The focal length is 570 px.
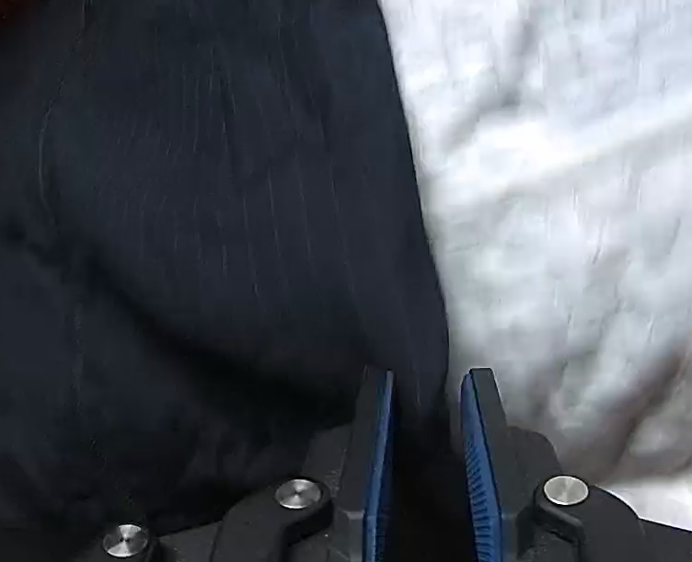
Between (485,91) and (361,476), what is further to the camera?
(485,91)

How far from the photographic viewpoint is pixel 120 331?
9.61 inches

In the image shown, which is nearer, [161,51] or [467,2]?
[467,2]

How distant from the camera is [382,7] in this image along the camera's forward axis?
206 mm

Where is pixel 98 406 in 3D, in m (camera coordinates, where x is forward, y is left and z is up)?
(0.245, 0.117, -0.060)

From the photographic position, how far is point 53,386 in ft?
0.899

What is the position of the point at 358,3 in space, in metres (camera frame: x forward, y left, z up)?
(0.203, -0.003, 0.108)

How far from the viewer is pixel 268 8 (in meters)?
0.229

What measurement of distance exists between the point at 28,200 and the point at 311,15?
22.2 centimetres

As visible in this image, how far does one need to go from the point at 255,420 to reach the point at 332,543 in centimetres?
13.8

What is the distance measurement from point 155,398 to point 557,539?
0.625 ft

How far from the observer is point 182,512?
0.226 m

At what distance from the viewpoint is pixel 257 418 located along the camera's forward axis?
20.5 cm

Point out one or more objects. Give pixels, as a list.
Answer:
- jacket (184,158)

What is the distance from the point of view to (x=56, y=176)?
281mm

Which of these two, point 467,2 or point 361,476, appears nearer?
point 361,476

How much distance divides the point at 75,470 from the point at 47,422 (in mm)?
35

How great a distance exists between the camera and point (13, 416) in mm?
298
